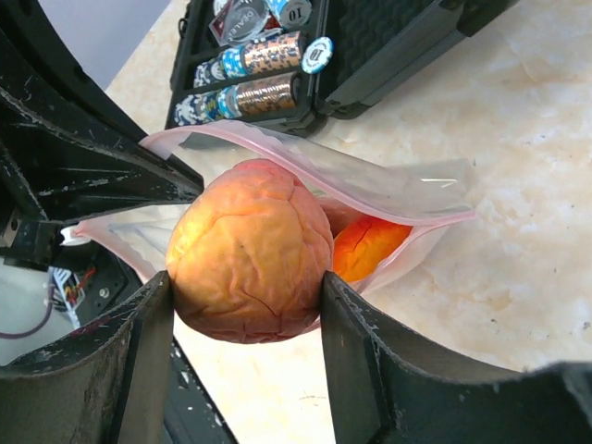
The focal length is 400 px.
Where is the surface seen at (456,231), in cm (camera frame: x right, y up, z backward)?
(14.4, -0.9, -37.4)

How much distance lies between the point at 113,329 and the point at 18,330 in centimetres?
68.8

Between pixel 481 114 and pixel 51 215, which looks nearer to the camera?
pixel 51 215

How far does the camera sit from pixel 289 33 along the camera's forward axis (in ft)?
1.436

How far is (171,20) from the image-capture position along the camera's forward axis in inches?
25.89

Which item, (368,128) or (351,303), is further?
(368,128)

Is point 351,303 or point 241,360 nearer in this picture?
point 351,303

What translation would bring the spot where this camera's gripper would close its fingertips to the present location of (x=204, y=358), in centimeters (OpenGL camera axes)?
(-8.8, -13.6, -30.4)

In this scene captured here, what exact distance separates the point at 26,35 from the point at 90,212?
8.6 centimetres

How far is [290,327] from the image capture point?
12.7 cm

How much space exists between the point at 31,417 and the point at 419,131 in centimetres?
41.5

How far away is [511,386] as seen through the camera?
0.044m

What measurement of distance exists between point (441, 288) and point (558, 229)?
0.332ft

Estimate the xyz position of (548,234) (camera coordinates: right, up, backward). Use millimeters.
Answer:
(205, -10, -343)

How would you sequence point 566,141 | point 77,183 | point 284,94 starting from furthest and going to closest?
1. point 284,94
2. point 566,141
3. point 77,183

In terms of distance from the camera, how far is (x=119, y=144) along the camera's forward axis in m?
0.174

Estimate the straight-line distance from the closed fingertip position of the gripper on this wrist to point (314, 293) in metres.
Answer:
0.029

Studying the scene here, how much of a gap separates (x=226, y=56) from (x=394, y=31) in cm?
21.0

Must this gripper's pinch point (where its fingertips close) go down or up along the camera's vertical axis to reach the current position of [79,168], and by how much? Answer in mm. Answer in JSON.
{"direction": "up", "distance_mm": 47}

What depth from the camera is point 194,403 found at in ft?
1.438

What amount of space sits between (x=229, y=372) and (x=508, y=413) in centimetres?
42.5

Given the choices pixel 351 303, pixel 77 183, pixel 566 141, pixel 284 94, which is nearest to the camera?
pixel 351 303

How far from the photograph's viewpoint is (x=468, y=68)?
1.346ft

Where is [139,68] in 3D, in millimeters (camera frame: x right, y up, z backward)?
(-269, 263, -664)

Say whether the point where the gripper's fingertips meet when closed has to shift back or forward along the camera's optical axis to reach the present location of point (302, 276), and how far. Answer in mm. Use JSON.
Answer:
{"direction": "back", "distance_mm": 22}

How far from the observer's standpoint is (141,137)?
0.621 ft

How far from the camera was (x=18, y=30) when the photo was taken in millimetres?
140
